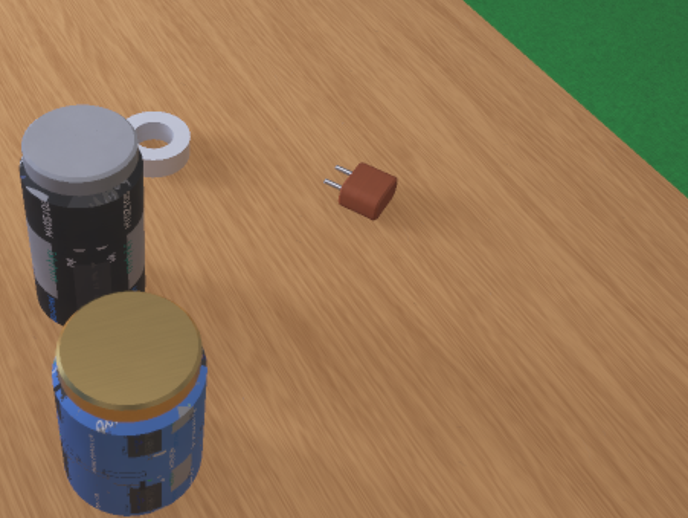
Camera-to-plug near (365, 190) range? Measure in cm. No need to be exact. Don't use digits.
Seventy-four centimetres.

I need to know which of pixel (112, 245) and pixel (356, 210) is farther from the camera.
Pixel (356, 210).

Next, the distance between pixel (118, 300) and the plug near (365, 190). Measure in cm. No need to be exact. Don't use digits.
Twenty-seven centimetres.

